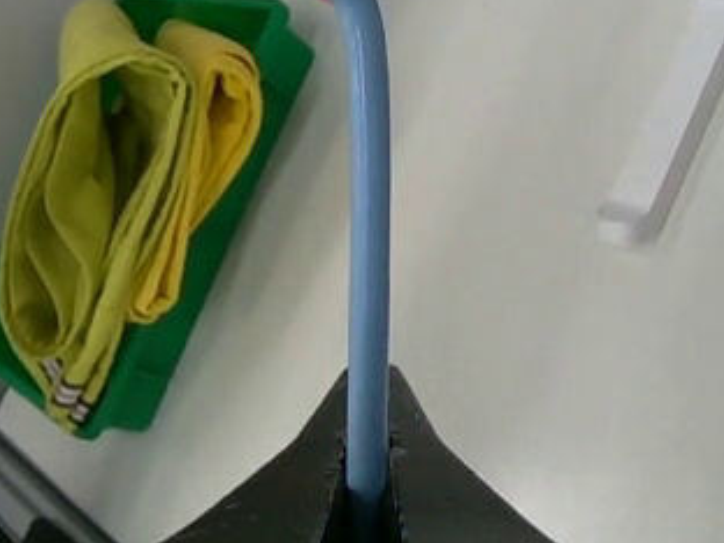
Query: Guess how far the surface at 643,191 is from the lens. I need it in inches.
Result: 20.2 inches
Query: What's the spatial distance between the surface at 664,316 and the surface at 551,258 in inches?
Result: 3.3 inches
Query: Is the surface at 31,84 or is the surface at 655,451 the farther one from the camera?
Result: the surface at 31,84
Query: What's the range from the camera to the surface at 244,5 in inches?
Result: 29.0 inches
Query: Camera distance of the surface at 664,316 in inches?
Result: 19.7 inches
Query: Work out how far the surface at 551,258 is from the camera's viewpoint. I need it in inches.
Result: 22.0 inches
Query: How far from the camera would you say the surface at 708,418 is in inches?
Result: 18.5 inches
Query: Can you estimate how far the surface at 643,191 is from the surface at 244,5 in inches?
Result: 15.0 inches
